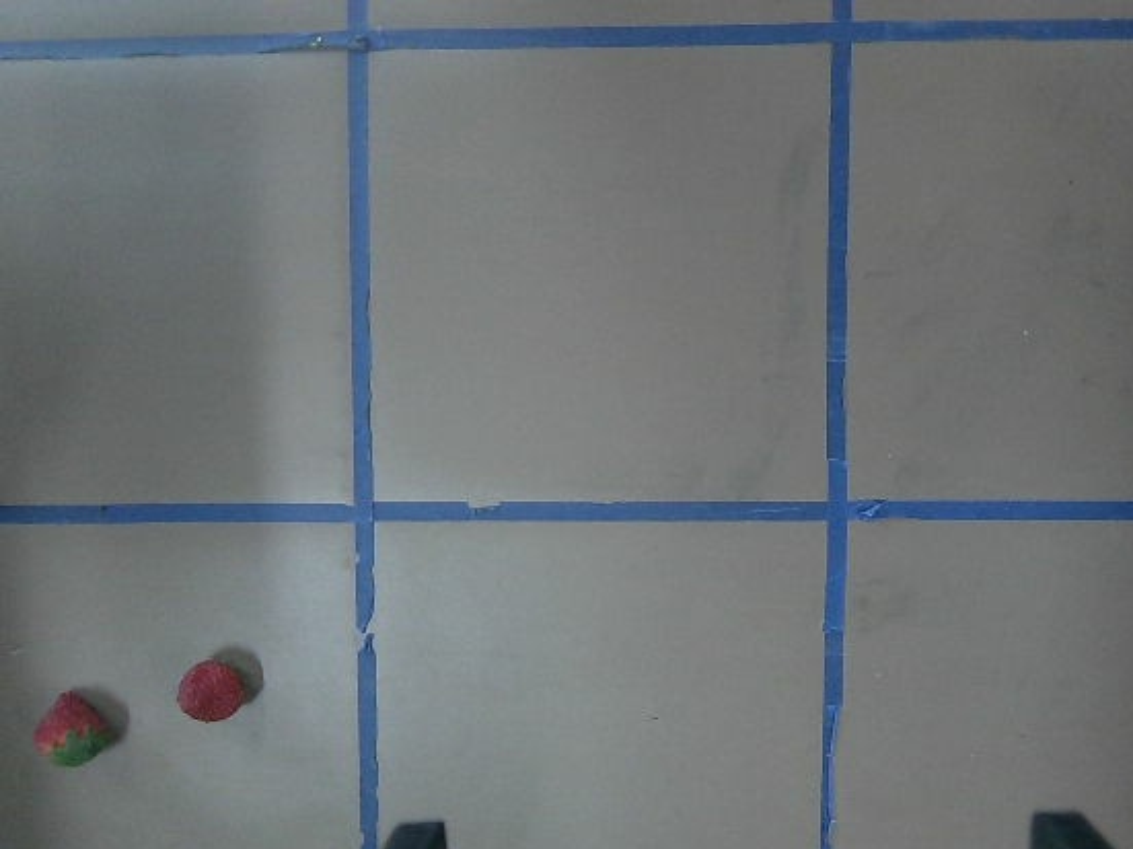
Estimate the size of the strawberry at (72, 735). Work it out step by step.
Real size: about 3.1 cm
Edges: (49, 712), (93, 756)
Size in pixels = sqrt((93 - 49)^2 + (756 - 712)^2) = 62 px
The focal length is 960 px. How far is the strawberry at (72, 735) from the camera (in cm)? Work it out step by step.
Distance = focal length * real size / size in pixels = 960 * 3.1 / 62 = 48.0 cm
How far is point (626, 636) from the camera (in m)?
0.495
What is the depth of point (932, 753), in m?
0.494
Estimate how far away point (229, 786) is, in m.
0.506
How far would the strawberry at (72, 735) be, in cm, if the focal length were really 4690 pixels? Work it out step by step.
Distance = focal length * real size / size in pixels = 4690 * 3.1 / 62 = 234.5 cm
